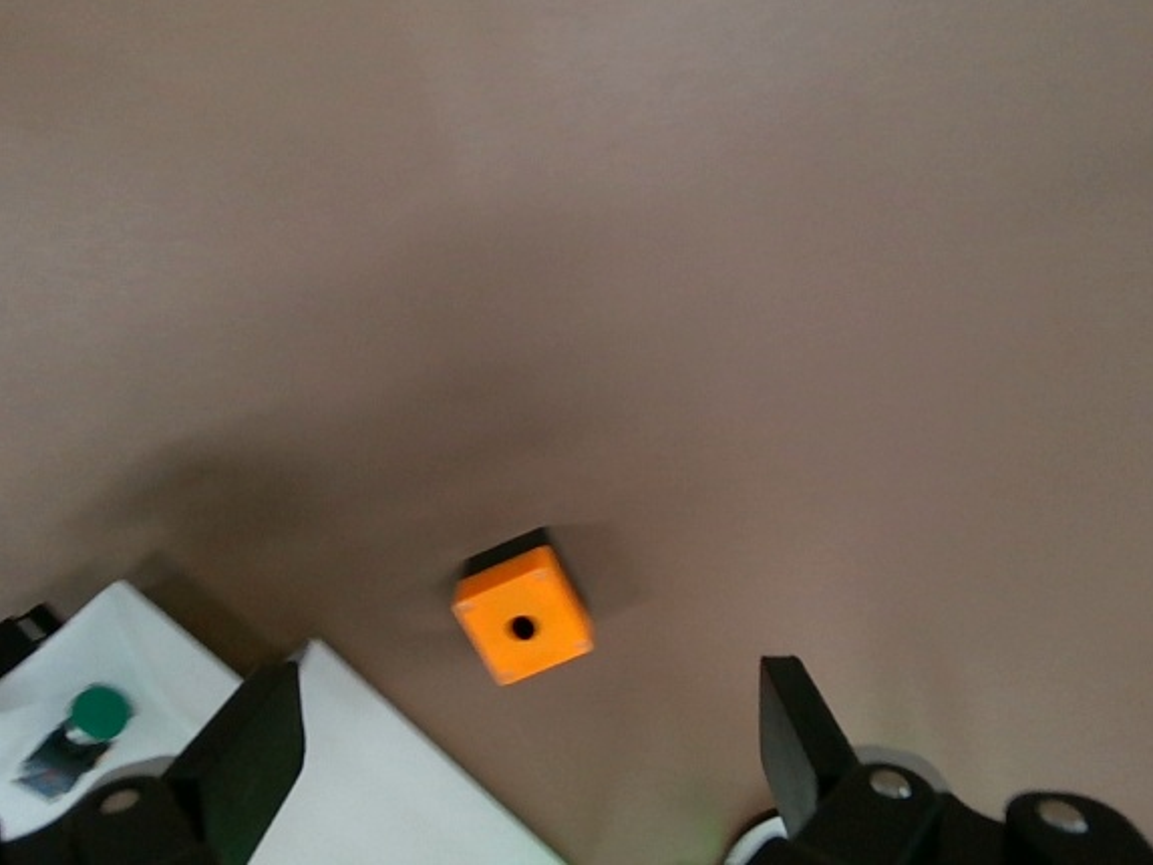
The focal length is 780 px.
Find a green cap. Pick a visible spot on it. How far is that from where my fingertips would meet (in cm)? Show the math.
Where the fingertips would meet: pixel (530, 668), depth: about 16.4 cm
Green cap: pixel (101, 709), depth: about 54.0 cm
Forward = object depth - fingertip depth = 54.0 - 16.4 = 37.6 cm
Right of the fingertips: about -32.6 cm
Down from the fingertips: about 16.7 cm
Straight-line distance = sqrt(forward^2 + right^2 + down^2) = sqrt(37.6^2 + (-32.6)^2 + 16.7^2) = 52.5 cm
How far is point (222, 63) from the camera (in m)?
0.503
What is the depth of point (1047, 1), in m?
0.498
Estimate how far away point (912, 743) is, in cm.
68.3
